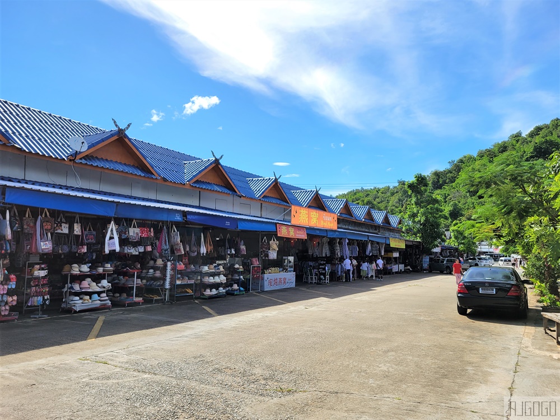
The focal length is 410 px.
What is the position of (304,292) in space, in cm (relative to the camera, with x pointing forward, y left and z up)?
(1856, -111, -378)

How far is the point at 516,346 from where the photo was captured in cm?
829

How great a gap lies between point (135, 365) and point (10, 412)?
2.03m

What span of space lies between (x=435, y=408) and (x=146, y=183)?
14.3m

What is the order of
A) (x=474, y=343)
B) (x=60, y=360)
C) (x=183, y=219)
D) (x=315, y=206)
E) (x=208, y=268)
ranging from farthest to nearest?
1. (x=315, y=206)
2. (x=208, y=268)
3. (x=183, y=219)
4. (x=474, y=343)
5. (x=60, y=360)

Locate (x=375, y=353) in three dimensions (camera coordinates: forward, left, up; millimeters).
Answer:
(7512, -1766, -2647)

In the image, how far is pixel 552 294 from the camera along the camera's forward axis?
556 inches

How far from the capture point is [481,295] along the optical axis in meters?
11.3

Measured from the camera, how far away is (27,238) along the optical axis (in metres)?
10.1

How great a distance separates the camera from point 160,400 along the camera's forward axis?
196 inches

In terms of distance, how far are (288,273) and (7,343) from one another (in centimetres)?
1402

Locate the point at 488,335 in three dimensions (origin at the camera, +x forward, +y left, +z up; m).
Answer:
(9.32, -4.77, -2.89)

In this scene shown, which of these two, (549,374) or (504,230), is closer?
(549,374)

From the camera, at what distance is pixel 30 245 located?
10.1m

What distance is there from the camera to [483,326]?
34.3ft

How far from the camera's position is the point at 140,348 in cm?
750

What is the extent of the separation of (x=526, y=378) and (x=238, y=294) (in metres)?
12.0

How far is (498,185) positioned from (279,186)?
15.2 meters

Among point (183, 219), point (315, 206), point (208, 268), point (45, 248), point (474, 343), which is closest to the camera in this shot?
point (474, 343)

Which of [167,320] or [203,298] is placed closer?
[167,320]

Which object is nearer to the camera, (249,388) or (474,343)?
(249,388)

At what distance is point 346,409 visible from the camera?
15.8 ft

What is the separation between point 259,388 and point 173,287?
936 centimetres
